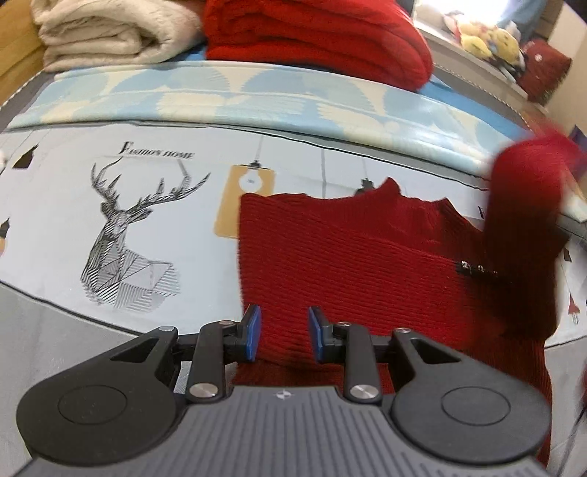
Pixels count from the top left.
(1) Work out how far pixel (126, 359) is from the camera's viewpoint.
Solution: 2.8 inches
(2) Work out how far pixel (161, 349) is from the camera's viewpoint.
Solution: 3.1 inches
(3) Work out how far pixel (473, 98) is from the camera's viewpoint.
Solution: 29.2 inches
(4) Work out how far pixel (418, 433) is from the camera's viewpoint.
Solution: 1.7 inches
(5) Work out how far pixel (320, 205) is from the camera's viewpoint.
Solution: 12.5 inches
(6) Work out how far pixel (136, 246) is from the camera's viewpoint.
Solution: 11.0 inches
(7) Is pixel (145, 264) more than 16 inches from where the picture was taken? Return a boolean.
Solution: false
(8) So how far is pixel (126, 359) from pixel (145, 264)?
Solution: 8.9 inches
